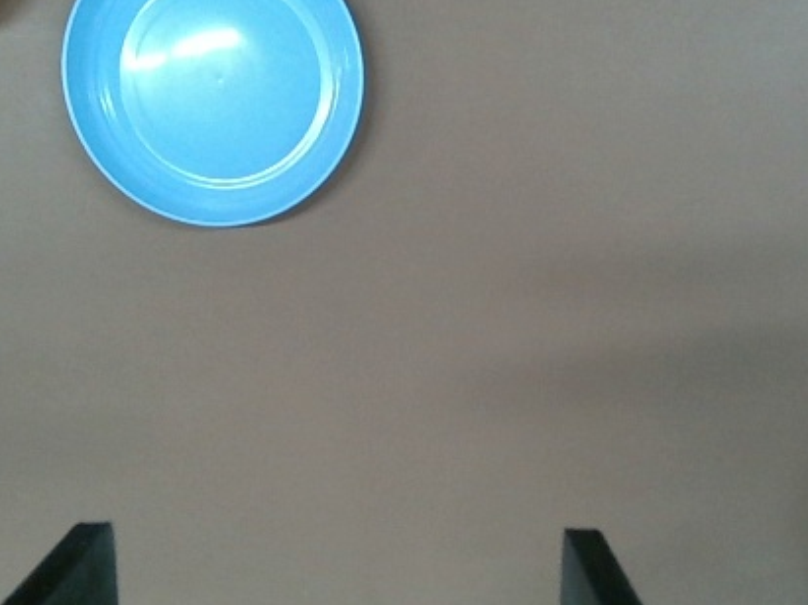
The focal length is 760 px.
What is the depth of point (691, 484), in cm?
58.7
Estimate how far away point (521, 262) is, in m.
0.551
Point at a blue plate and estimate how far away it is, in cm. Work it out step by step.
Pixel: (215, 71)
Edge pixels: (61, 72), (362, 72)
Apparent span = 362 - 61 = 301 px
True span ~ 19.9 cm
Distance from the camera = focal length * true span / apparent span = 760 * 19.9 / 301 = 50.2 cm
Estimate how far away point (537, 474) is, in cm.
58.3
